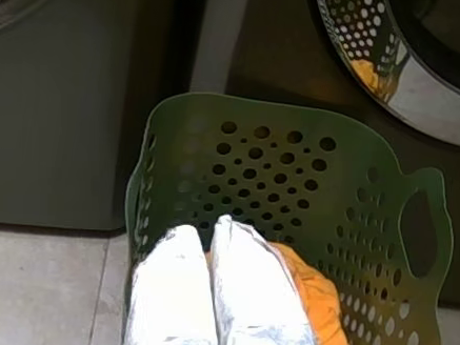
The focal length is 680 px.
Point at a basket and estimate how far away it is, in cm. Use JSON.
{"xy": [286, 166], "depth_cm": 83.7}
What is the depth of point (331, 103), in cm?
79.3
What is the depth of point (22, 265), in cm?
98.3
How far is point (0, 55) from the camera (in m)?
0.802
